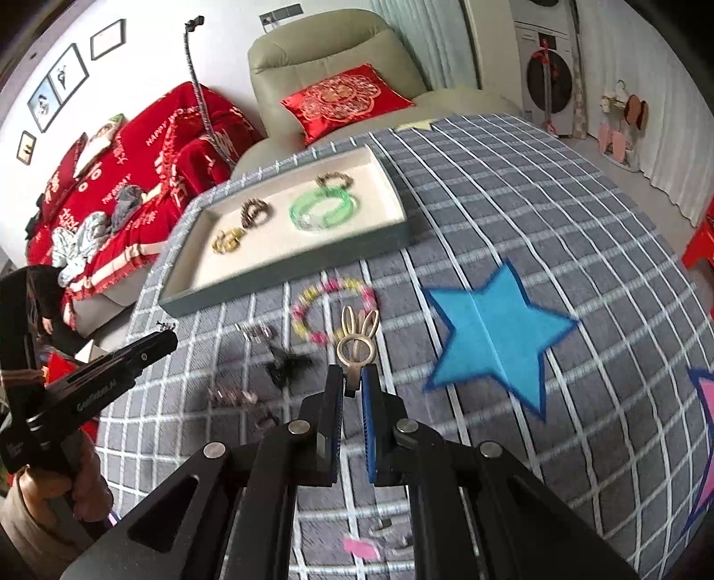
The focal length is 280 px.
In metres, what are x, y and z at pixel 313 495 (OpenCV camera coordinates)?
(-0.023, 0.124, 0.147)

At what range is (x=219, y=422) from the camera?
19.6cm

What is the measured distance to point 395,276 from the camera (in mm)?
234

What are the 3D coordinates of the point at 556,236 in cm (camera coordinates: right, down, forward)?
(20.4, -6.7, 20.7)

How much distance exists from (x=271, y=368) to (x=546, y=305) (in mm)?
219

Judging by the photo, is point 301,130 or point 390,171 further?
point 301,130

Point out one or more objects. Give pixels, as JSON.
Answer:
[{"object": "rabbit-ear clip", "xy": [357, 341]}]

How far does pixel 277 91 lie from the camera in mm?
931

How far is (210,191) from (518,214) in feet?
1.93

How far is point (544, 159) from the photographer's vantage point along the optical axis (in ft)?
0.94

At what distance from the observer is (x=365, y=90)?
0.79m

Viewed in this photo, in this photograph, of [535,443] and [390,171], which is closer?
[535,443]

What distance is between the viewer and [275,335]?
234mm

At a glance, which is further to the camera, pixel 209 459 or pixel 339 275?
pixel 339 275

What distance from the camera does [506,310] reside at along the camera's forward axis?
185 mm

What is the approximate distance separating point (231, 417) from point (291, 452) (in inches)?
6.44

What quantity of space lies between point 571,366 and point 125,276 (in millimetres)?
1534

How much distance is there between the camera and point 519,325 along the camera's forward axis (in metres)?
0.17
